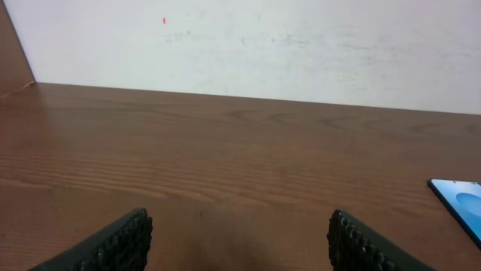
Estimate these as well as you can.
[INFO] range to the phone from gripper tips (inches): 15.8
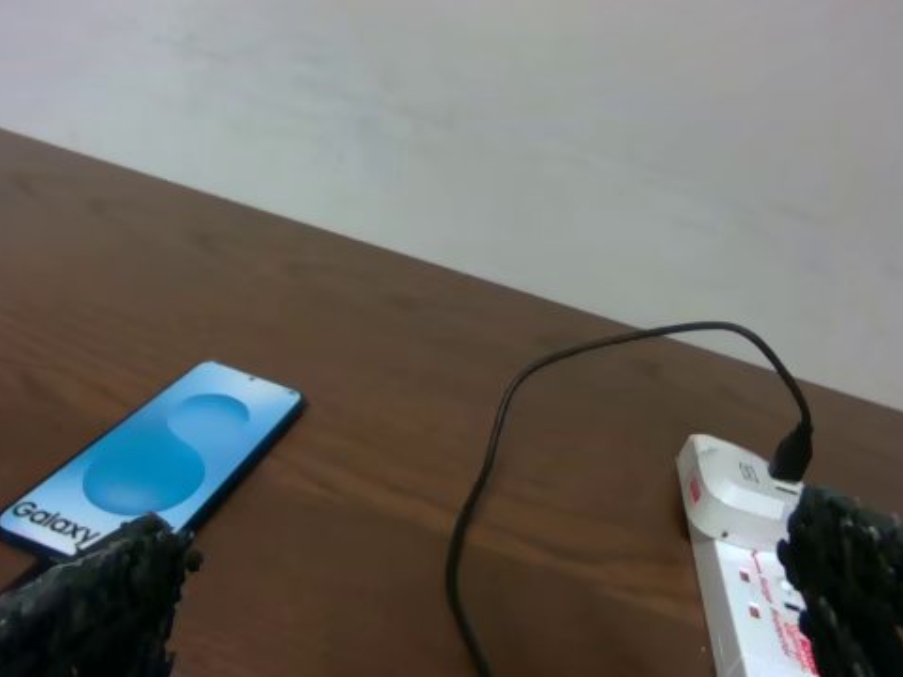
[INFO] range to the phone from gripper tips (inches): 10.4
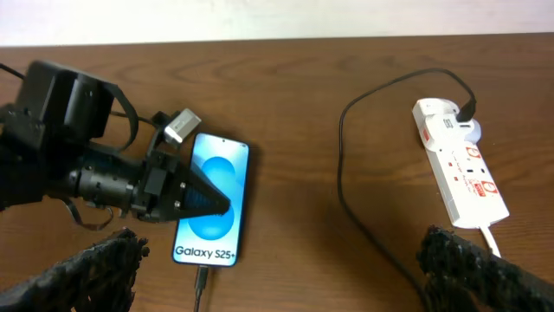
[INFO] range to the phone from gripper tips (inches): 9.4
